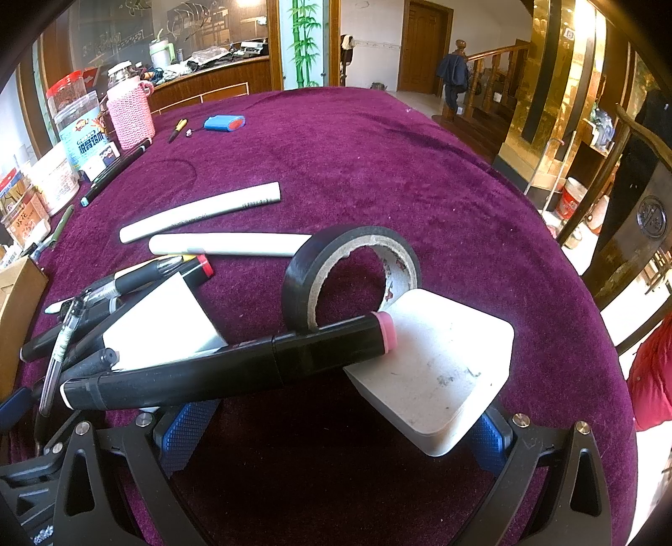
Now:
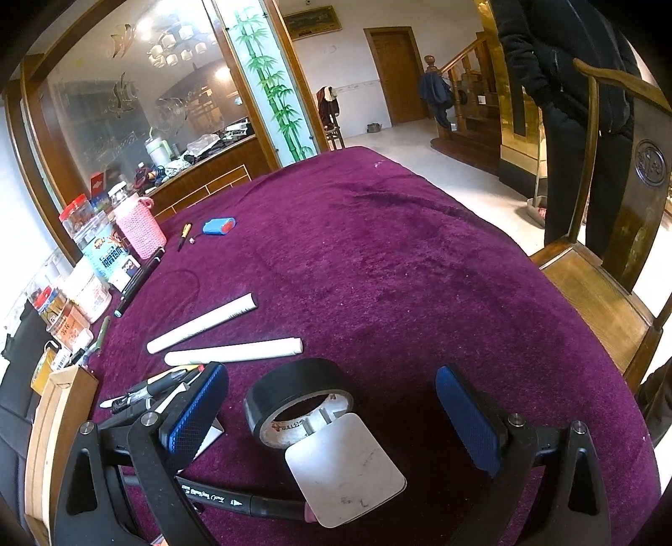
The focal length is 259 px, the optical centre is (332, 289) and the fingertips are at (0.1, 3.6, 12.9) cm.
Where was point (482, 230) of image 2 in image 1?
[518, 198]
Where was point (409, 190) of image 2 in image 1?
[447, 140]
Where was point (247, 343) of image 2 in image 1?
[270, 233]
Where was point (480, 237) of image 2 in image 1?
[518, 202]
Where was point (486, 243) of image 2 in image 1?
[524, 209]
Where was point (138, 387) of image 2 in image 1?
[99, 284]
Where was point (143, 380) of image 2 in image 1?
[107, 275]
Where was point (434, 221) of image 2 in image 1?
[475, 173]
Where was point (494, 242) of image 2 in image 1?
[529, 211]
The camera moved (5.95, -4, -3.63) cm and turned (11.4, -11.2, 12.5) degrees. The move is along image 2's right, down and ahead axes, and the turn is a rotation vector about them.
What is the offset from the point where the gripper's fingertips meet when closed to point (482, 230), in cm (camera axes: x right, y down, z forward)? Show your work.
Match in image 1: (518, 198)
Lens distortion: too large to triangulate
Estimated depth ≈ 21.7 cm
Right of the camera ≈ 14.7 cm
Down from the camera ≈ -5.7 cm
From the fingertips = (right, down, depth) − fingertips = (14.7, -5.7, 21.7) − (0.1, 3.6, 12.9) = (14.6, -9.3, 8.8) cm
Between the fingers? no
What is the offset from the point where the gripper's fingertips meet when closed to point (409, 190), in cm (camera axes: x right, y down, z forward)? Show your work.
Match in image 1: (447, 140)
Lens distortion: too large to triangulate
Estimated depth ≈ 31.3 cm
Right of the camera ≈ 10.2 cm
Down from the camera ≈ -13.0 cm
From the fingertips = (right, down, depth) − fingertips = (10.2, -13.0, 31.3) − (0.1, 3.6, 12.9) = (10.1, -16.6, 18.4) cm
Between the fingers? no
